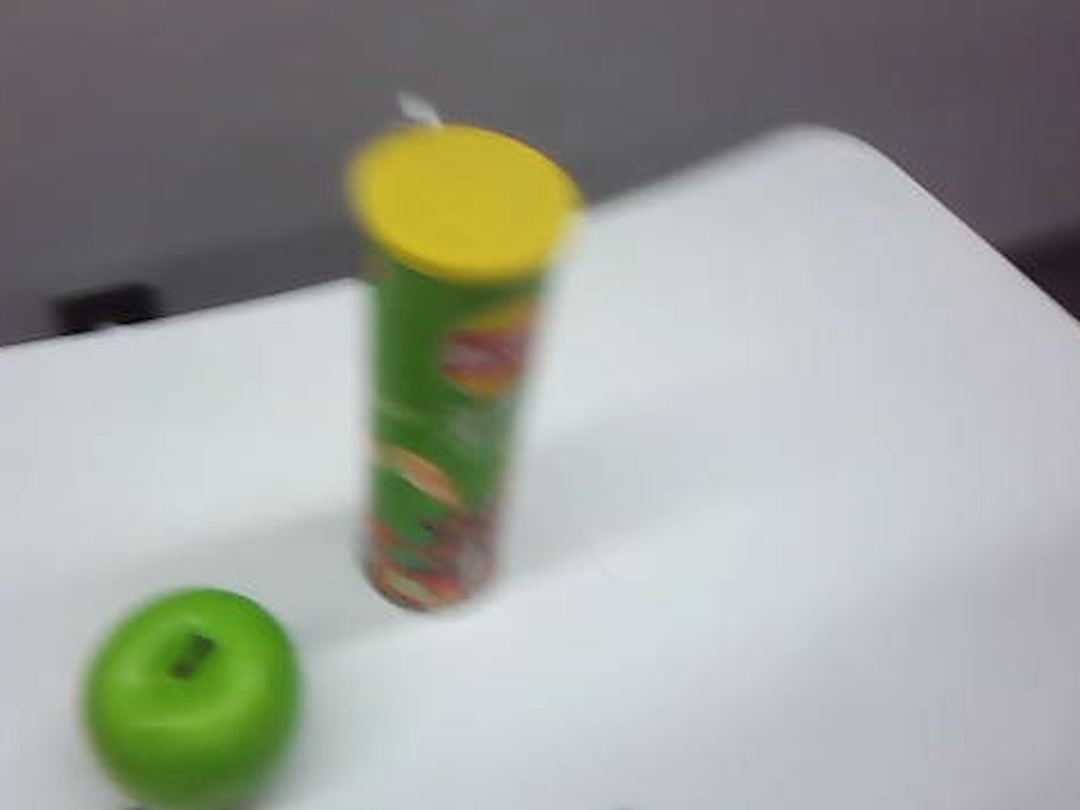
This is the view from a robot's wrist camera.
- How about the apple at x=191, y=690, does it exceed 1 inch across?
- yep
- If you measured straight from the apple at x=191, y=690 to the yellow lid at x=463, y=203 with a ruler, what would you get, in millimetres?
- ~190 millimetres
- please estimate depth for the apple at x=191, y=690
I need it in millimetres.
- ~357 millimetres
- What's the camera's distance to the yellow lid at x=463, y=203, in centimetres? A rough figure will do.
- ~32 centimetres
